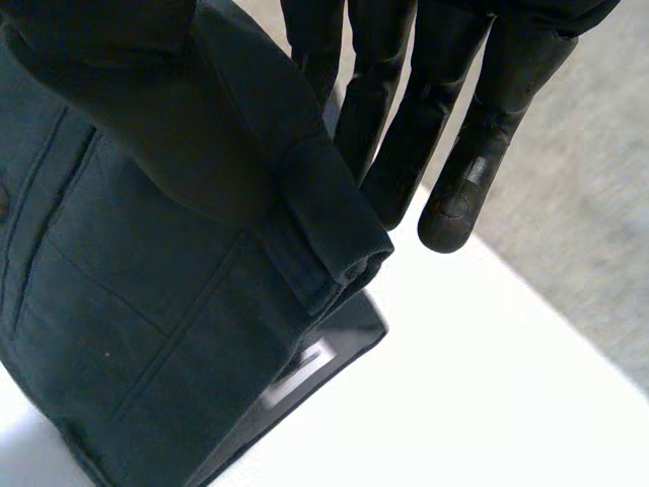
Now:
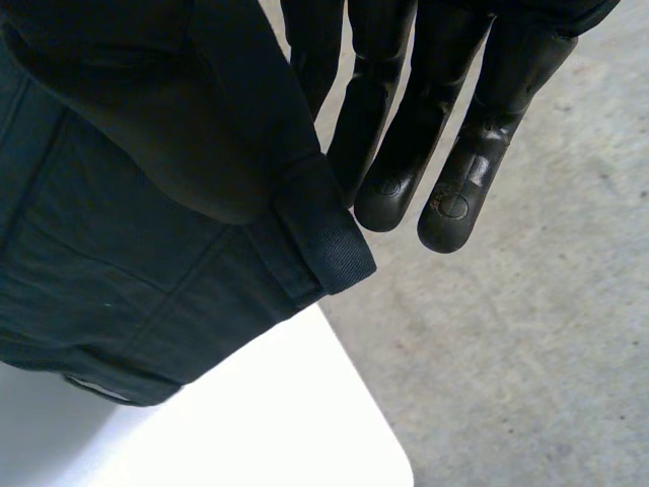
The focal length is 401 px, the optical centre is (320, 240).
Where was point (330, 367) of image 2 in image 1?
[519, 306]
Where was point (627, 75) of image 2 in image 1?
out of view
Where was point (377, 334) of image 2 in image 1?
[566, 255]
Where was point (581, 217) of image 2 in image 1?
out of view
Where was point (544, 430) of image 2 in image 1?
out of view
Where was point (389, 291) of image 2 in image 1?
[571, 199]
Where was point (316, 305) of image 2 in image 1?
[479, 241]
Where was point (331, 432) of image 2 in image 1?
[549, 380]
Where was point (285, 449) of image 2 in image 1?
[508, 408]
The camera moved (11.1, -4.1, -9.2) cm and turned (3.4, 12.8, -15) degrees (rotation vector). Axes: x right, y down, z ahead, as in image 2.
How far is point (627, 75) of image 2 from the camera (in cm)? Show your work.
Same point in image 1: out of view, so can't triangulate
Depth by eye ≈ 62.5 cm
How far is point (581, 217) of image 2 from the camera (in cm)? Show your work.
Same point in image 1: out of view, so can't triangulate
Depth by eye ≈ 66.7 cm
